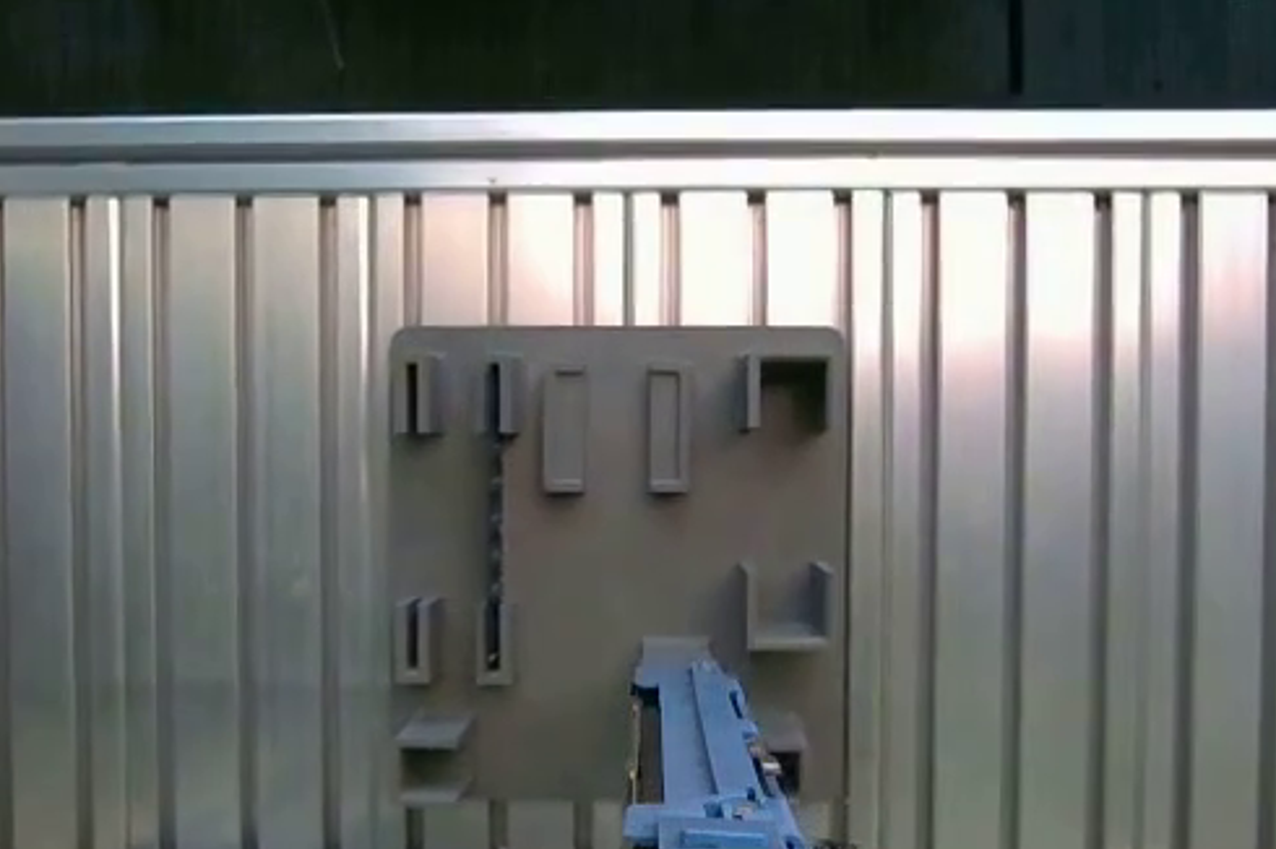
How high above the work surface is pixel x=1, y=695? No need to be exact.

Its height is 0 inches.

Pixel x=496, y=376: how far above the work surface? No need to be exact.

It's 1 inch up.

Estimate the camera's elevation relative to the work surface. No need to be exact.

The camera is at 19 inches.

